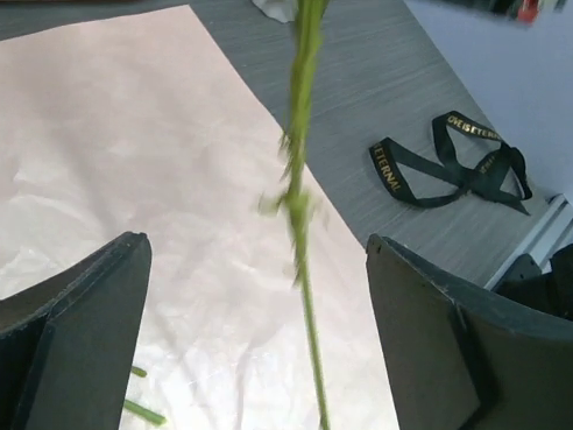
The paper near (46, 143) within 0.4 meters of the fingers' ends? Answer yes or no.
Yes

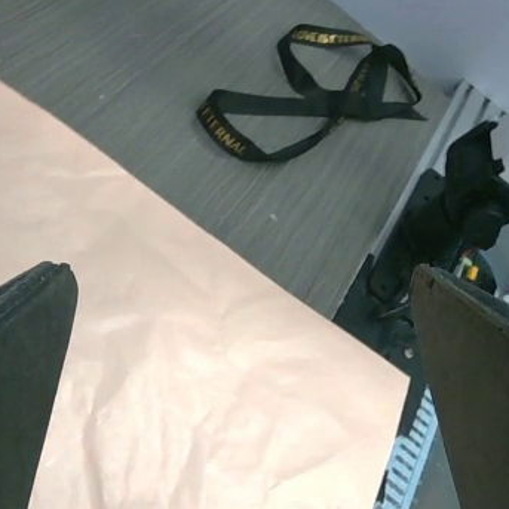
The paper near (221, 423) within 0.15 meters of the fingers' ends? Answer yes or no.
No

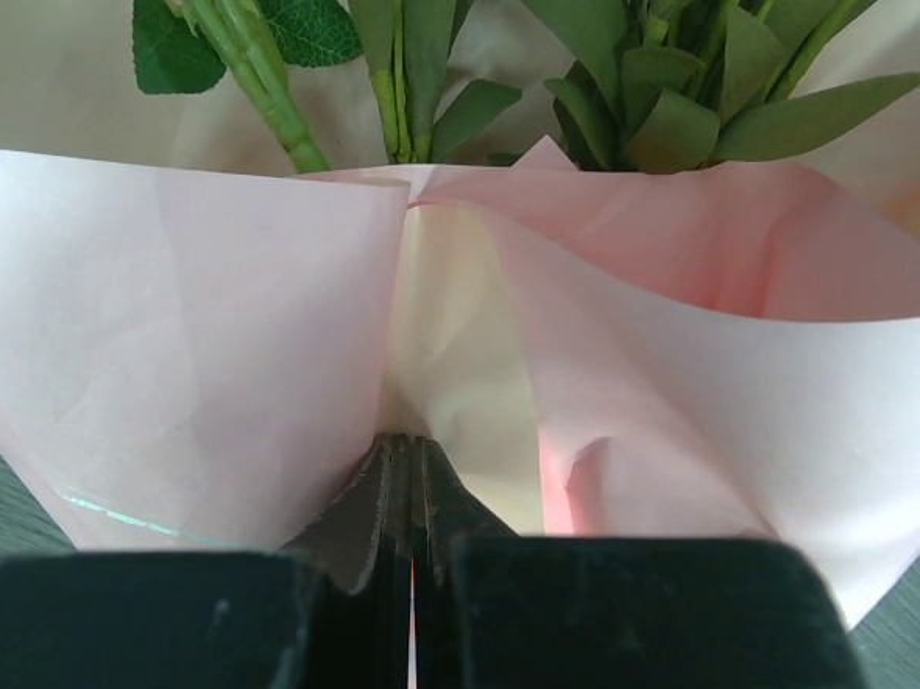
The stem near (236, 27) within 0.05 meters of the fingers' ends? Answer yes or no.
No

